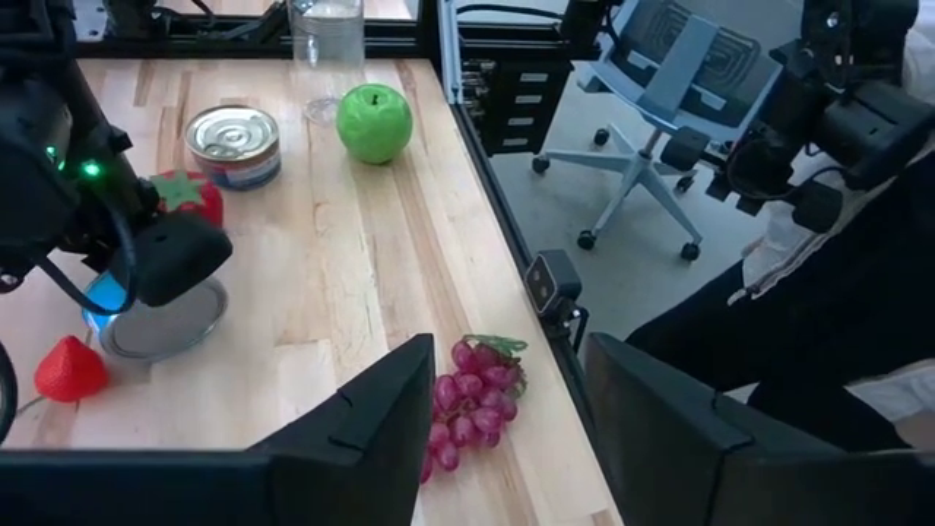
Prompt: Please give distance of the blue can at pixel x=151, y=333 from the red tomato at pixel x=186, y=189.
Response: 12.1 cm.

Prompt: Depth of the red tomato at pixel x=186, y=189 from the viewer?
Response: 39.2 cm.

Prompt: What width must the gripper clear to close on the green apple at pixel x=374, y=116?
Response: 7.9 cm.

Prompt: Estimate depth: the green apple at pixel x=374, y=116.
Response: 48.0 cm.

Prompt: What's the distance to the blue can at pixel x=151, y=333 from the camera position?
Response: 36.1 cm.

